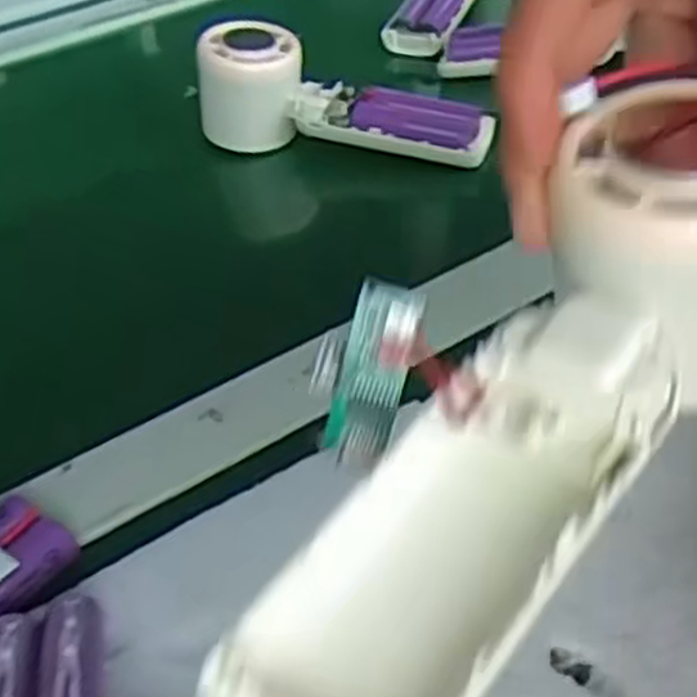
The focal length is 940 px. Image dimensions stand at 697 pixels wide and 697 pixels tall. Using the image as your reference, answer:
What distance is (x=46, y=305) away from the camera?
653 millimetres

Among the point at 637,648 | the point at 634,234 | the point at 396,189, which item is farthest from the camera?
the point at 396,189

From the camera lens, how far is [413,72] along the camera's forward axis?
2.064 ft

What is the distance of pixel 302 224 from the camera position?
1.826 feet

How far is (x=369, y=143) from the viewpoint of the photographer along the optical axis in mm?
511

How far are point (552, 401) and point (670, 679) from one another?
12.3 cm

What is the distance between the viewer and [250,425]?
364 millimetres

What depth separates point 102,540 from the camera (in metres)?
0.323

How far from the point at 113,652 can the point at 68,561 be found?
0.041 m

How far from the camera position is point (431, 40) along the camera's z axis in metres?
0.607

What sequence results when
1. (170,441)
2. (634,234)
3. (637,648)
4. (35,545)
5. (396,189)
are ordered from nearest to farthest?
(634,234), (637,648), (35,545), (170,441), (396,189)

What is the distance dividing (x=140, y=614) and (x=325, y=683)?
145 millimetres

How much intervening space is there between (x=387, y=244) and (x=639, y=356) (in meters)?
0.375

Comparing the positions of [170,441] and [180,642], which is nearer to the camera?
[180,642]

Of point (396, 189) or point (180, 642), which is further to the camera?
point (396, 189)

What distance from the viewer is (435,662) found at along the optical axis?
16.7 cm

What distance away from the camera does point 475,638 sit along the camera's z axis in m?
0.170

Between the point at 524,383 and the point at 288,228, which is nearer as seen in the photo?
the point at 524,383

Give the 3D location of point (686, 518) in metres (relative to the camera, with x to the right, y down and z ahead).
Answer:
(0.110, 0.056, 0.303)

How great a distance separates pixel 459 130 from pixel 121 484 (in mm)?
268

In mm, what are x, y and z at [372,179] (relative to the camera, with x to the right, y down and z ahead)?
(13, -94, 523)

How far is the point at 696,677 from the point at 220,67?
15.08 inches

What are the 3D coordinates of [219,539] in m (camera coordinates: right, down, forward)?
(-0.043, 0.063, 0.308)
